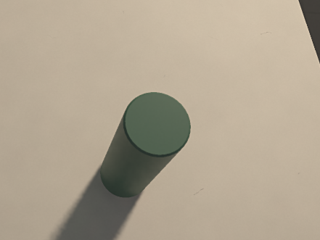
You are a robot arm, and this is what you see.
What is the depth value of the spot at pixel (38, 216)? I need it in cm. 24.8 cm
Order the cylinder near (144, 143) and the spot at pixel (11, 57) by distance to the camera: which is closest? the cylinder near (144, 143)
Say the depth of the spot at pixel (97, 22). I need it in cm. 30.1 cm
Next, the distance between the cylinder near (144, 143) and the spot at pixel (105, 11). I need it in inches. 5.8 in
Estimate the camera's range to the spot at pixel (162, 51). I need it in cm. 30.5 cm
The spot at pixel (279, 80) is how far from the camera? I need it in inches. 12.5 in
